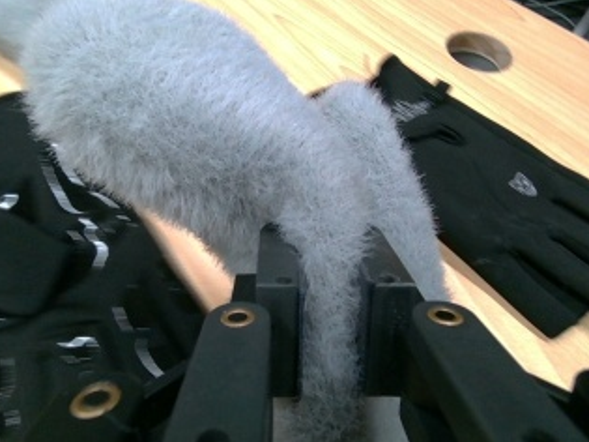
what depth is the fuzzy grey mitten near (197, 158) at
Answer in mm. 91 millimeters
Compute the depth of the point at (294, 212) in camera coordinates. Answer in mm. 93 millimeters
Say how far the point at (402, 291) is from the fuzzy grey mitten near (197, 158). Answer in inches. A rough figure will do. 2 inches
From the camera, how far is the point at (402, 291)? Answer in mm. 75 millimeters
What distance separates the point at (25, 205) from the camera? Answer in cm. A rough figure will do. 19 centimeters
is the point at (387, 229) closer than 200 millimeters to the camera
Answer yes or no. yes
